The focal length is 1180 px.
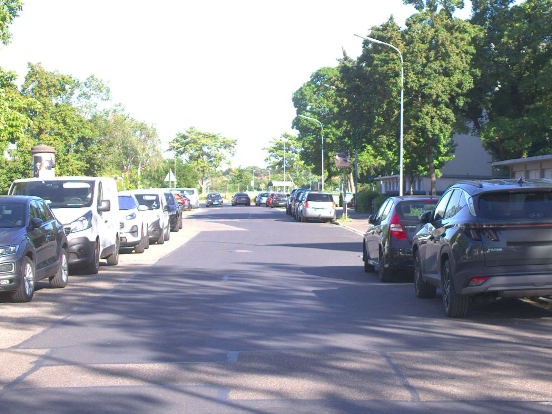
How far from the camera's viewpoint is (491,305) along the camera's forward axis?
1414cm

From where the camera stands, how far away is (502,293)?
13.5 metres

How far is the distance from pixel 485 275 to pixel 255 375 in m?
4.31

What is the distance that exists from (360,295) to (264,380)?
850 cm

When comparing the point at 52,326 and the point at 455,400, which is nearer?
the point at 455,400

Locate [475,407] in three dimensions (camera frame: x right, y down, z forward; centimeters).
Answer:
(145, 145, 861)

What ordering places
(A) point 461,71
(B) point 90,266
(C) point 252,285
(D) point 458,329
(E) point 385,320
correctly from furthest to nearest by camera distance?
(A) point 461,71, (B) point 90,266, (C) point 252,285, (E) point 385,320, (D) point 458,329

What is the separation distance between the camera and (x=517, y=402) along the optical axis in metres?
8.85

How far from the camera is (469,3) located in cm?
6148

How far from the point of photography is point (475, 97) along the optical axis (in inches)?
2365

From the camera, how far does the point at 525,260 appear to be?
13.4 m

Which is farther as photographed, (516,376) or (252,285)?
(252,285)

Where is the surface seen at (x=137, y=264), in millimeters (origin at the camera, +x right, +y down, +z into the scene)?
(-3246, 1328, 27719)

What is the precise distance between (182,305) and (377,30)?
43.4 metres

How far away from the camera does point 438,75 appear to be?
57.2 m

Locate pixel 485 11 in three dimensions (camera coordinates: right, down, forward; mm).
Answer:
(11137, -10324, 62825)

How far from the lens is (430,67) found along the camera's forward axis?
57.0 m

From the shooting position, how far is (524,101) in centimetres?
6462

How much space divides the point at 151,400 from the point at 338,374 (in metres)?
1.87

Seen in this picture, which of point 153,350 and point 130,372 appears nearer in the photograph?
point 130,372

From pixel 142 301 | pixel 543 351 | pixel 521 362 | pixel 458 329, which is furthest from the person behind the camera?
pixel 142 301

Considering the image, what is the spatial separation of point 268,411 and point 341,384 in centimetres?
134

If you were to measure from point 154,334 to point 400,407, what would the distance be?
17.1 ft
